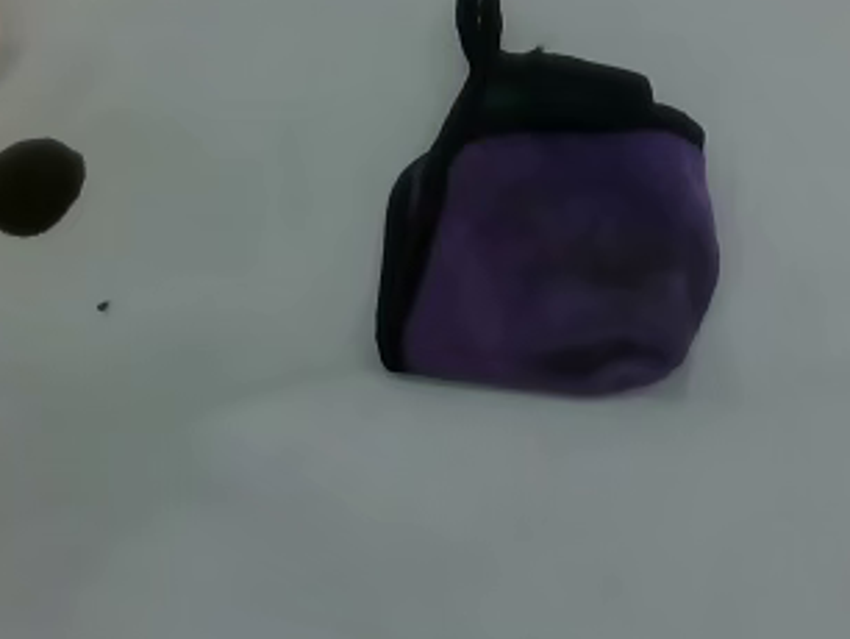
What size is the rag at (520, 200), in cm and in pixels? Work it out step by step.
Real size ≈ 11.5 cm
Opposite edges: (408, 163), (719, 268)
Size in pixels = √((719 − 408)² + (268 − 163)²) = 328 px
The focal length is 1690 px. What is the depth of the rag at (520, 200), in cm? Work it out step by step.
Depth = focal length × real size / size in pixels = 1690 × 11.5 / 328 = 59.3 cm
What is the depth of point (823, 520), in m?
0.524
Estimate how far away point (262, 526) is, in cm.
53.9
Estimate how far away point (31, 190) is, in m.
0.617
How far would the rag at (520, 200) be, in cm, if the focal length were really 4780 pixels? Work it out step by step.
Depth = focal length × real size / size in pixels = 4780 × 11.5 / 328 = 167.6 cm
